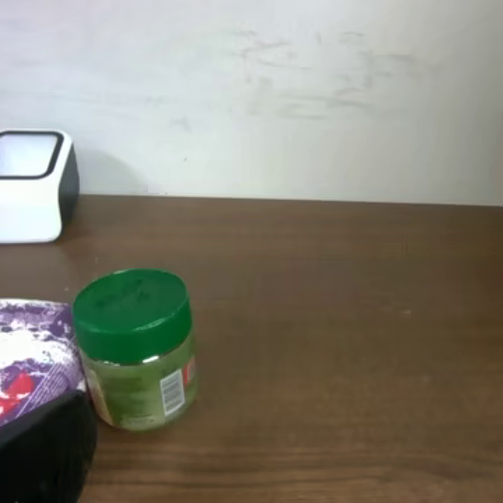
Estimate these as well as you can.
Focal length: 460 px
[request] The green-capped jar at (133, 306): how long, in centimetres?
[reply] 10.0 cm
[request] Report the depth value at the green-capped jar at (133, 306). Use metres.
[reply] 0.266 m
